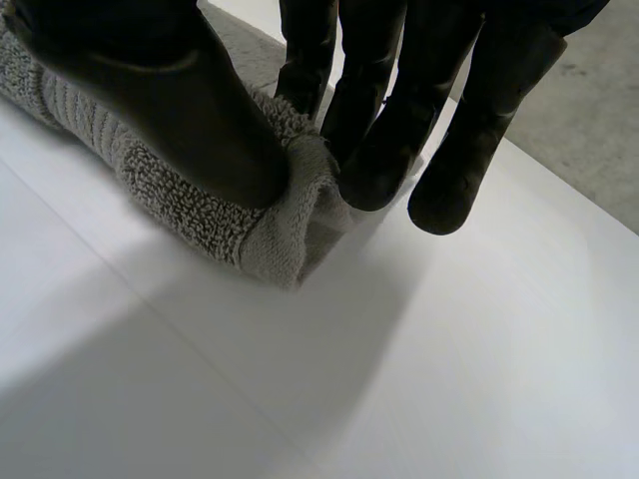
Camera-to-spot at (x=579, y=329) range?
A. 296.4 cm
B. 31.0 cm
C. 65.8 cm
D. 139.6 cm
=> B
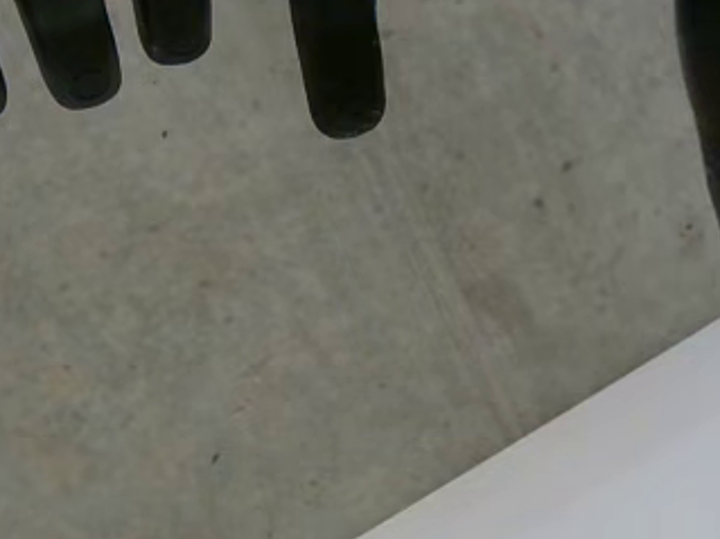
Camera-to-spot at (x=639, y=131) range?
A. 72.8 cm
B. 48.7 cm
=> A
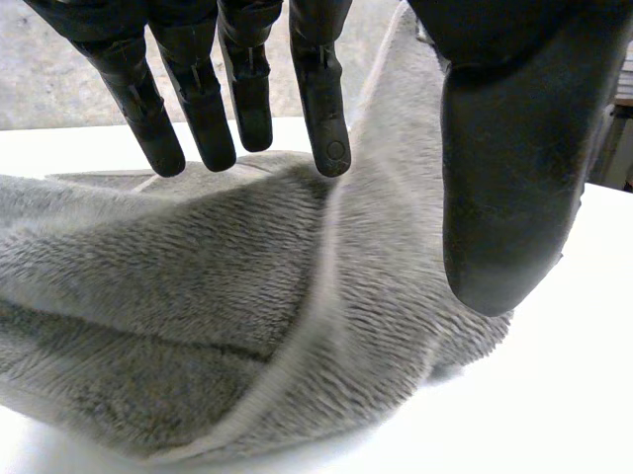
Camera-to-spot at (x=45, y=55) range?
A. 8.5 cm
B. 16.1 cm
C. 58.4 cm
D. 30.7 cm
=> C
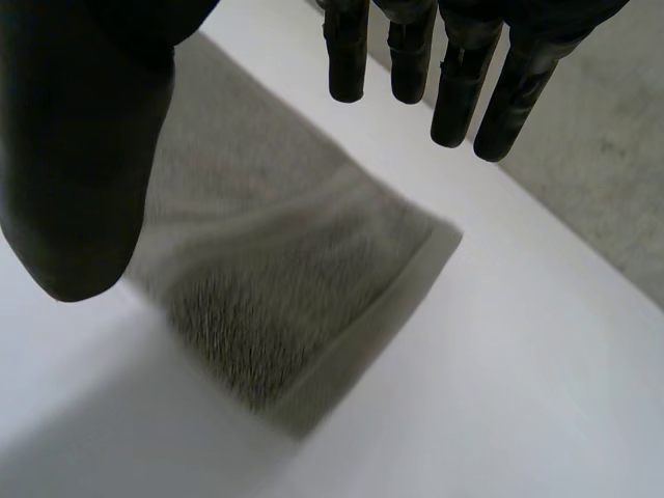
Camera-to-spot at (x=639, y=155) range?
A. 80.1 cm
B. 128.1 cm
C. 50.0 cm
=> C
